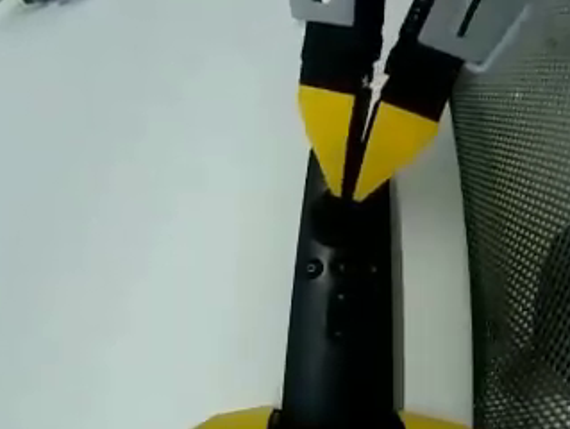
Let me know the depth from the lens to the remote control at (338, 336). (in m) Approx. 0.126 meters.
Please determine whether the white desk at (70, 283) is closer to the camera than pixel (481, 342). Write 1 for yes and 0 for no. 0
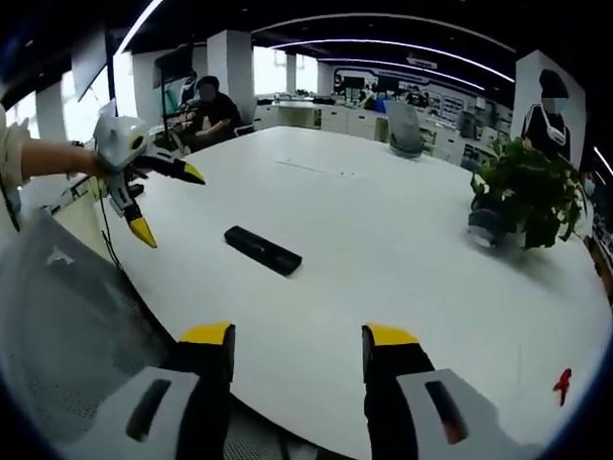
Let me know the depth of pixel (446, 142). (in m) Approx. 2.050 meters.
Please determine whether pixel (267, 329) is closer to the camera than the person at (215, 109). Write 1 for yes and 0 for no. 1
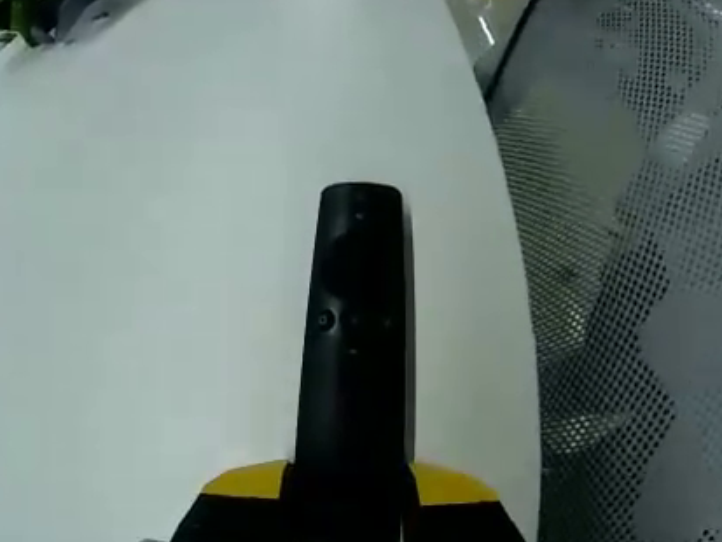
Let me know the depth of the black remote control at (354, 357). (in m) Approx. 0.125 meters.
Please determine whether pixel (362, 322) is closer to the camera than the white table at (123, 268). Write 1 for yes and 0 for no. 1
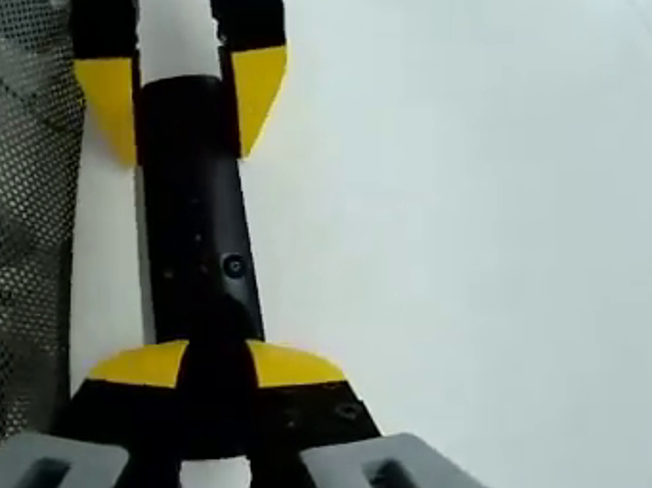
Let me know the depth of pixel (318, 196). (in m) Approx. 0.172 meters.
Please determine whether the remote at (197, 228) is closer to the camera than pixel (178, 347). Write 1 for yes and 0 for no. 0
